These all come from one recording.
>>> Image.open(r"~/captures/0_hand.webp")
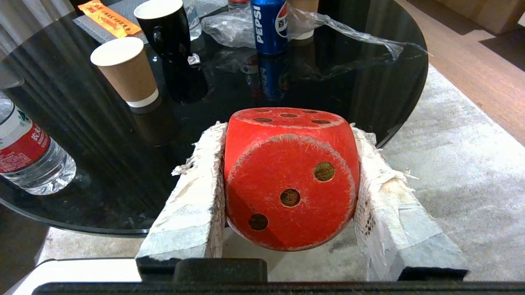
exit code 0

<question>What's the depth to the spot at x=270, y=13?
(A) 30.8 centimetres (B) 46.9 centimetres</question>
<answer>B</answer>
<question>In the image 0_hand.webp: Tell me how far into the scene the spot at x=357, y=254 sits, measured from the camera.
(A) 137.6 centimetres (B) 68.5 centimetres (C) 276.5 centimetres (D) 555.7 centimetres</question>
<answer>B</answer>
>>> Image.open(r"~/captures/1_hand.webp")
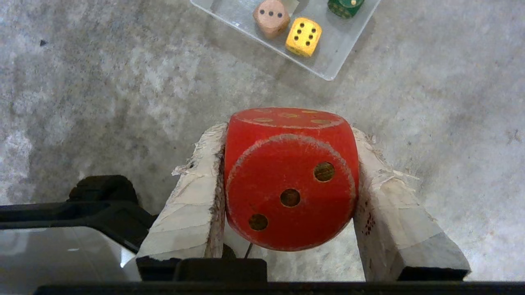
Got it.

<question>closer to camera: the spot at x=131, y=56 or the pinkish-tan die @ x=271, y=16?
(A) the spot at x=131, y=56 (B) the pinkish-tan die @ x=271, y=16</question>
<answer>B</answer>
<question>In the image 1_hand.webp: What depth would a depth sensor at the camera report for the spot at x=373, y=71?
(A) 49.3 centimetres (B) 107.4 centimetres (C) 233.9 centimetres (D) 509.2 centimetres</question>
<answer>A</answer>
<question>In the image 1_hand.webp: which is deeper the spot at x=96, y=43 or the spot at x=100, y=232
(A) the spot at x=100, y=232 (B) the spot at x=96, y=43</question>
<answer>B</answer>
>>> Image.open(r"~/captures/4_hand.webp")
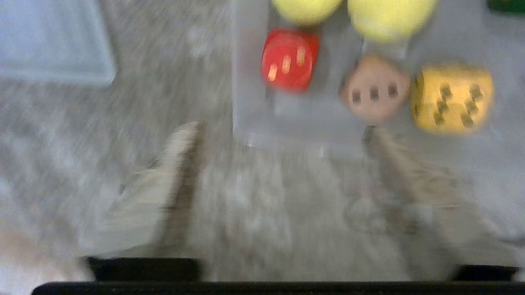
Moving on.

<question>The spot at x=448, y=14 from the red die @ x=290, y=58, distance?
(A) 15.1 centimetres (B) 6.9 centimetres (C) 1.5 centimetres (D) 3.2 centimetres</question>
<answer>A</answer>
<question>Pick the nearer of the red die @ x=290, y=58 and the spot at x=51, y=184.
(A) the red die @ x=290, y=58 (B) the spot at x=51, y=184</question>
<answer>A</answer>
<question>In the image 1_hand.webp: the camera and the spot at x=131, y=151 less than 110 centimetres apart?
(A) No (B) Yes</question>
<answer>B</answer>
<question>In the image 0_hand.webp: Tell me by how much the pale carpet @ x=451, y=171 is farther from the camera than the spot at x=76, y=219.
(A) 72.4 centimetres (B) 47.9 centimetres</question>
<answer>B</answer>
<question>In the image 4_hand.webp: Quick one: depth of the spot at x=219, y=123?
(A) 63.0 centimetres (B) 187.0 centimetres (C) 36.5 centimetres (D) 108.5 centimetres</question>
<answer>C</answer>
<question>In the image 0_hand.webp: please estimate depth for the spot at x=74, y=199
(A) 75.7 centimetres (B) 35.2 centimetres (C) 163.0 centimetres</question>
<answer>B</answer>
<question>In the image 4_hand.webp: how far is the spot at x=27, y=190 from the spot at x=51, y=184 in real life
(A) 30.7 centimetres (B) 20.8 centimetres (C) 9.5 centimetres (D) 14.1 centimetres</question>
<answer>C</answer>
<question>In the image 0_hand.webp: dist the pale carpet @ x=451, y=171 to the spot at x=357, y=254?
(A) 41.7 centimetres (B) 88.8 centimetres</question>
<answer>A</answer>
